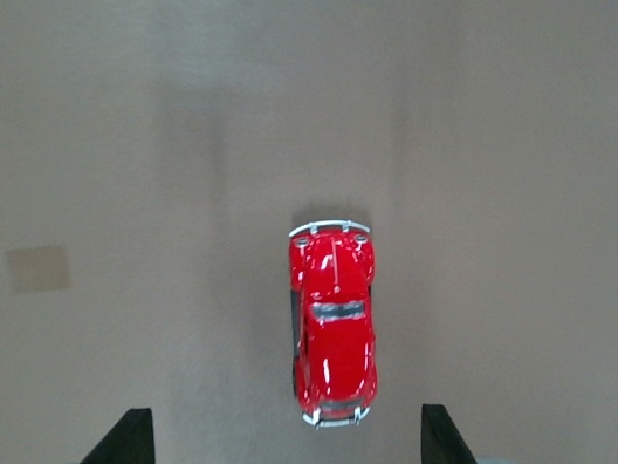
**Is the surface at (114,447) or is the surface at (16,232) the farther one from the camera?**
the surface at (16,232)

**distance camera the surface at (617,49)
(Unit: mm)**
257 millimetres

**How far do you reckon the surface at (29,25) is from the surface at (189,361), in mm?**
186 millimetres

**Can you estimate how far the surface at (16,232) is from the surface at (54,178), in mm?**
34 millimetres

